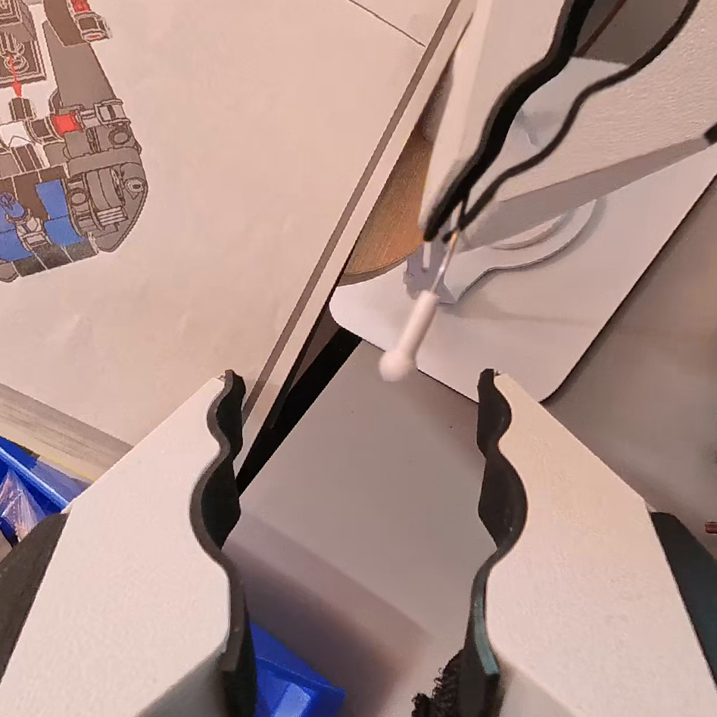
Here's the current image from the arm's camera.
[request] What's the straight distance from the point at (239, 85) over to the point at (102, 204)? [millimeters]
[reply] approximately 46mm
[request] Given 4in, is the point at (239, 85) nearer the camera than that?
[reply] no
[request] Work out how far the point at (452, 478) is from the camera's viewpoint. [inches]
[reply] approximately 12.3in
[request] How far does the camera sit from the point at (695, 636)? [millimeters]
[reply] approximately 68mm
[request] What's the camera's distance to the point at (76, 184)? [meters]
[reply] approximately 0.145m
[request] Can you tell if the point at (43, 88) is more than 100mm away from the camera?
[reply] yes
